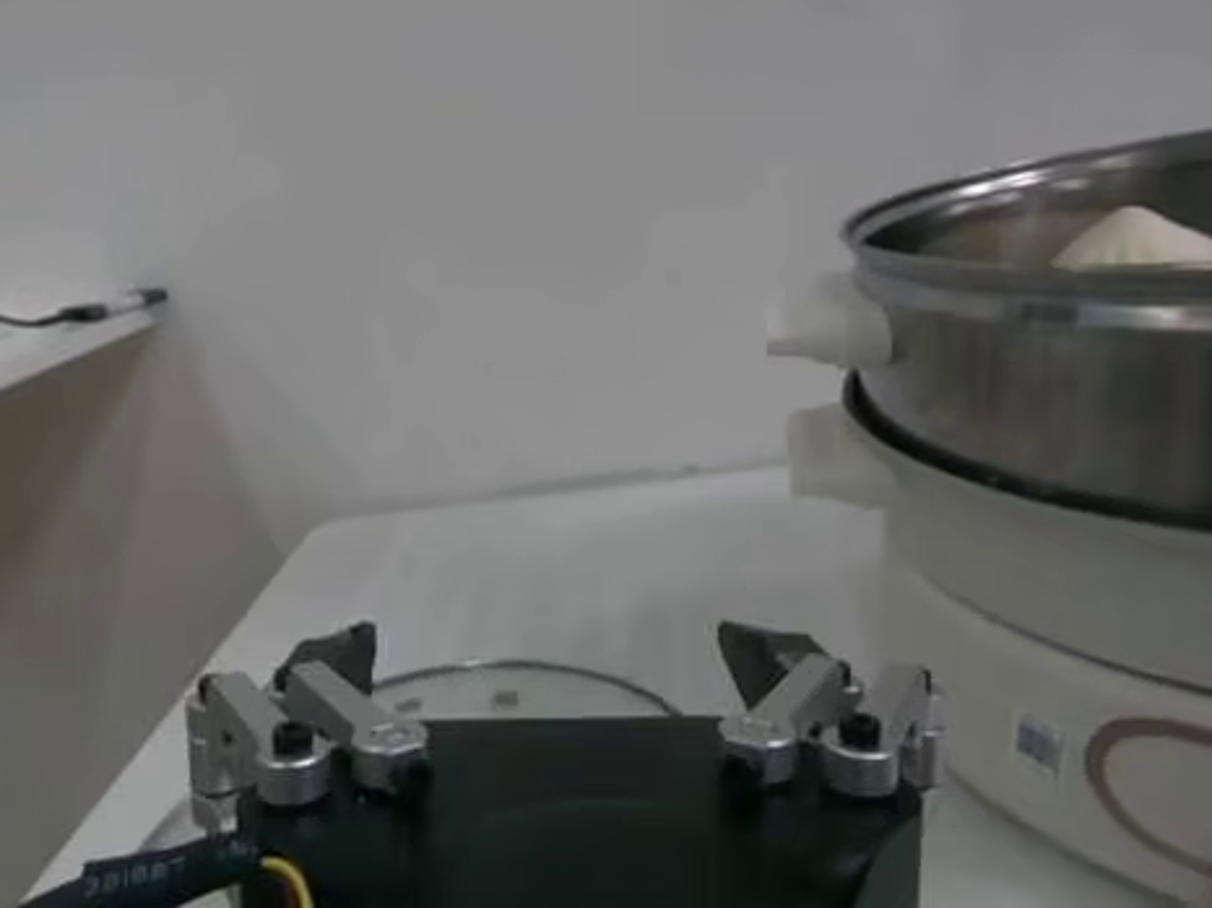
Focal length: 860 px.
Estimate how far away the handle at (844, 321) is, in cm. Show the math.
Physical size ≈ 4.5 cm
Edges: (768, 321), (888, 321)
Size in pixels = 888 - 768 = 120 px
Depth = focal length * physical size / size in pixels = 860 * 4.5 / 120 = 32.2 cm
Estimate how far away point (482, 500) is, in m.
0.724
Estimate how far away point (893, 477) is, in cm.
32.6
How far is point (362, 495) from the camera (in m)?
0.744
